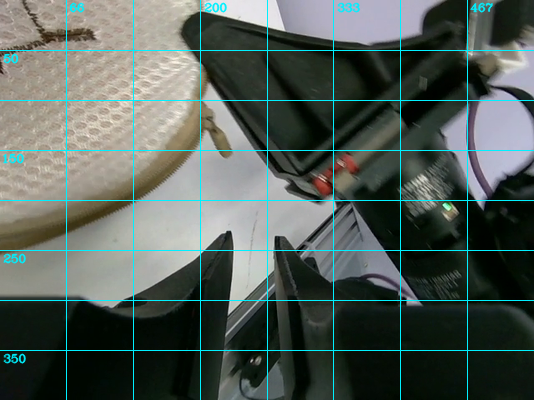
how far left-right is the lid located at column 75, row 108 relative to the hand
Left 6.0 cm

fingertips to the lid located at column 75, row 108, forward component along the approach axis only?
1.4 cm

